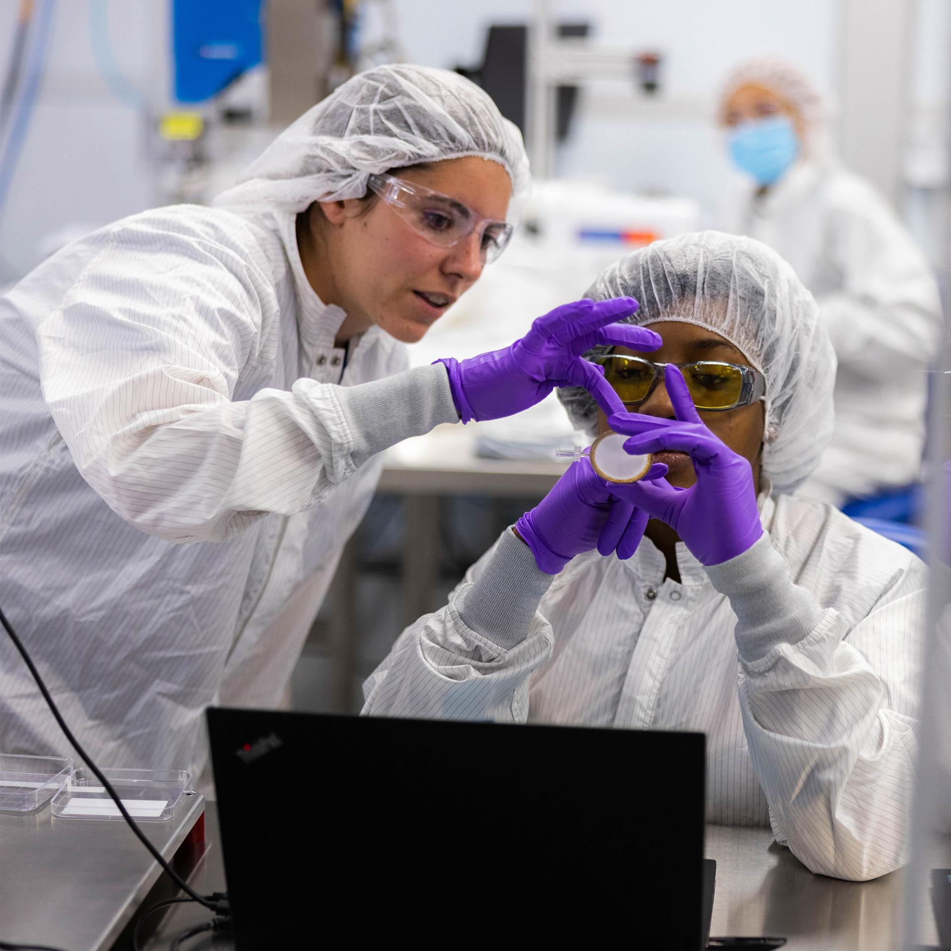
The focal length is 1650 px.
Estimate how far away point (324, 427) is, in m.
1.274
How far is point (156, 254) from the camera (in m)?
1.413
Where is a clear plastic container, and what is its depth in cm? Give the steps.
Location: (130, 789)
Edges: (53, 799), (190, 789)
Size in the image = √((190 − 53)² + (799 − 789)²) = 137 px
Physical size ≈ 10.7 cm
Distance from the camera = focal length × physical size / size in the image = 1650 × 10.7 / 137 = 128.9 cm
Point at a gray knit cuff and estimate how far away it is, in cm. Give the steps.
Location: (765, 600)
Edges: (739, 554), (787, 643)
Size in the image = √((787 − 739)² + (643 − 554)²) = 101 px
Physical size ≈ 7.5 cm
Distance from the camera = focal length × physical size / size in the image = 1650 × 7.5 / 101 = 122.5 cm
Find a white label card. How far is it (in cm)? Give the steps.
Location: (112, 808)
Edges: (65, 808), (164, 808)
Size in the image = 164 − 65 = 99 px
Physical size ≈ 7.6 cm
Distance from the camera = focal length × physical size / size in the image = 1650 × 7.6 / 99 = 126.7 cm
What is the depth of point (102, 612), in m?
1.522
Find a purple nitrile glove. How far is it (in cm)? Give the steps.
Location: (548, 360)
Edges: (452, 398), (651, 330)
Size in the image = √((651 − 452)² + (398 − 330)²) = 210 px
Physical size ≈ 16.8 cm
Distance from the camera = focal length × physical size / size in the image = 1650 × 16.8 / 210 = 132.0 cm
